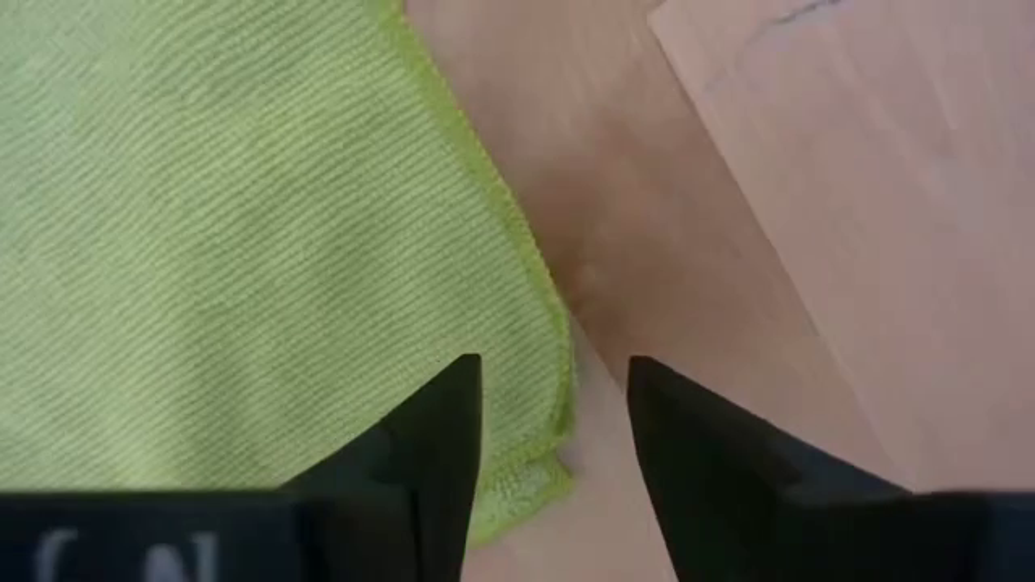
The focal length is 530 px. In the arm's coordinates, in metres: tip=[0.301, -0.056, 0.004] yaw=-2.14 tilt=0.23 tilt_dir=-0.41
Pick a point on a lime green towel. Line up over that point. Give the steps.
Lime green towel: at (267, 249)
Spot straight below the gripper: (562, 368)
Error right in the image ≈ -0.063 m
Error up in the image ≈ 0.028 m
Image right, in the arm's axes = (cos(yaw), sin(yaw)) = (cos(-2.14), sin(-2.14)) = (-0.539, -0.842)
Image up, in the arm's axes = (-sin(yaw), cos(yaw)) = (0.842, -0.539)
Move = error right × image right + error up × image up = -0.063 × (-0.539, -0.842) + 0.028 × (0.842, -0.539) = (0.058, 0.038) m
Goal = tip + move = (0.301, -0.056) + (0.058, 0.038) = (0.359, -0.018) m
Length of the move = √(0.058² + 0.038²) = 0.069 m
Lined up to begin with (within 0.02 m)? 0.069 ≥ 0.02, so no
